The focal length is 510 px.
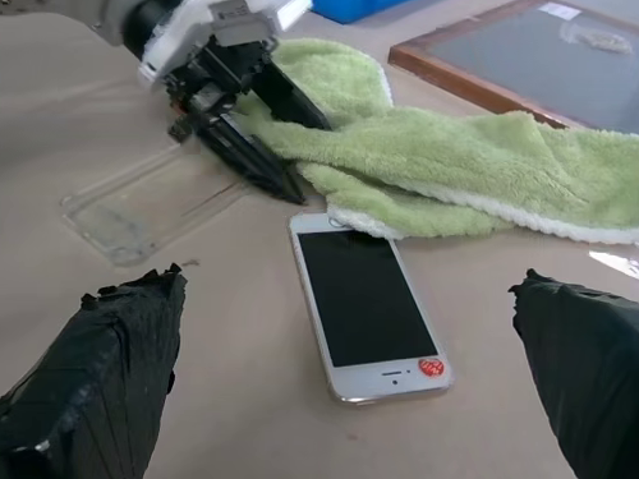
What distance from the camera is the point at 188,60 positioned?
28.0cm

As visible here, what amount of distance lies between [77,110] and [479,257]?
0.28 meters

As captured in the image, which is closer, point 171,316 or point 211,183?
point 171,316

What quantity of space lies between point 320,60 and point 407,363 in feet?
0.96

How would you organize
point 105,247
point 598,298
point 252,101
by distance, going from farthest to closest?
point 252,101 > point 105,247 > point 598,298

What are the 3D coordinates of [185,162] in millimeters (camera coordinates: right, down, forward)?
(-83, -48, 312)

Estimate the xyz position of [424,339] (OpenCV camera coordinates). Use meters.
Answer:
(0.048, 0.046, 0.231)

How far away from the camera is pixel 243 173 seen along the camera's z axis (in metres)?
0.30

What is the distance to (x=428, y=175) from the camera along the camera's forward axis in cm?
29.9

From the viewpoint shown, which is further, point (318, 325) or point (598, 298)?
point (318, 325)

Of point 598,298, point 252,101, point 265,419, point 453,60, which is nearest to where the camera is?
point 598,298

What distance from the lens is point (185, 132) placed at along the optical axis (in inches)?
12.16

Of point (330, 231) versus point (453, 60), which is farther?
point (453, 60)

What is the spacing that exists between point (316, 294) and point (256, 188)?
88mm

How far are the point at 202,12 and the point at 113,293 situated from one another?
21.2 cm

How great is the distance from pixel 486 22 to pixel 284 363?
45.4 cm

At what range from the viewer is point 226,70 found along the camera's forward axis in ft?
0.94

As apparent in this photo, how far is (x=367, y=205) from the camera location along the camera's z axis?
285mm

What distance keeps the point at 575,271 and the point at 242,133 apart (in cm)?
20.0

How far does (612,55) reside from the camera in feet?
1.65

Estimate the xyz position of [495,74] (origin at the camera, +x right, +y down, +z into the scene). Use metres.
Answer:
(0.145, -0.136, 0.426)

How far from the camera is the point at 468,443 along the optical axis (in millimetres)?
197

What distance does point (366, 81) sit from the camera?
0.41 metres
